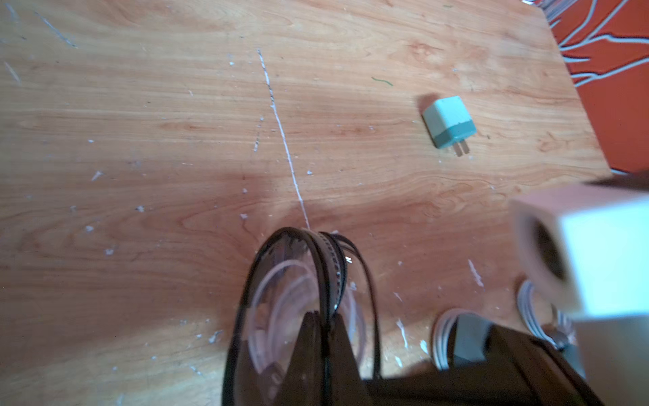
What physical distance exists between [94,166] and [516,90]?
1.635 ft

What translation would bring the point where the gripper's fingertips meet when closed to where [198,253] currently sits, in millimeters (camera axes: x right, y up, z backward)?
(-87, 14, -58)

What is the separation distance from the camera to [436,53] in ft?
0.989

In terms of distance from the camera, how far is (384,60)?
10.39 inches

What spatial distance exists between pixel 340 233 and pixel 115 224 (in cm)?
15.3

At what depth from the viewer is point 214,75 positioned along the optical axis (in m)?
0.189

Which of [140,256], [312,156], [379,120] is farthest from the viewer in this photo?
[379,120]

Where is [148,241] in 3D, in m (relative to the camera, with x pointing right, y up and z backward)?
(-0.115, -0.027, -0.146)

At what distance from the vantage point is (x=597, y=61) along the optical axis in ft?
1.466

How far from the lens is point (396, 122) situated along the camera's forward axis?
9.68 inches

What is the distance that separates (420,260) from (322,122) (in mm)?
151

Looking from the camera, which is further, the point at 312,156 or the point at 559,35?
the point at 559,35

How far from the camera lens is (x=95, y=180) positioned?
0.145 meters

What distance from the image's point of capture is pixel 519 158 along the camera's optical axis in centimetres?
30.5

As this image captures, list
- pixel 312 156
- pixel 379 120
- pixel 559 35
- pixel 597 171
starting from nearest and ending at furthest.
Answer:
pixel 312 156 < pixel 379 120 < pixel 597 171 < pixel 559 35

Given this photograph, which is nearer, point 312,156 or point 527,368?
point 527,368

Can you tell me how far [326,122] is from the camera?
0.707ft

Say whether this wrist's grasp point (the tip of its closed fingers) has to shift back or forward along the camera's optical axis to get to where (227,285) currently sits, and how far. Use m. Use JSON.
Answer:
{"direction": "forward", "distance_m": 0.059}

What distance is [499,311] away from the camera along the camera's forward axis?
0.749ft

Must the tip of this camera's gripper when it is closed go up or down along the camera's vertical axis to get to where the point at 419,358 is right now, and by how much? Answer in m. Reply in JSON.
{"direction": "down", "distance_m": 0.075}

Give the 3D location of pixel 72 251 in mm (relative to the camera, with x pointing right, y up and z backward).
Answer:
(-149, -30, -132)

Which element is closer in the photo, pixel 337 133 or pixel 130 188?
pixel 130 188

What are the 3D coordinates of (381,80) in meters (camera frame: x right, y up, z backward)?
(0.059, 0.121, -0.254)

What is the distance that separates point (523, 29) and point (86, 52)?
608 mm

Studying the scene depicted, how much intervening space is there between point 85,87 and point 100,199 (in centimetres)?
7.7

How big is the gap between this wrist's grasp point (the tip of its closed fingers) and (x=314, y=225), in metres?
0.096

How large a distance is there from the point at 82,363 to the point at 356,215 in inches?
7.45
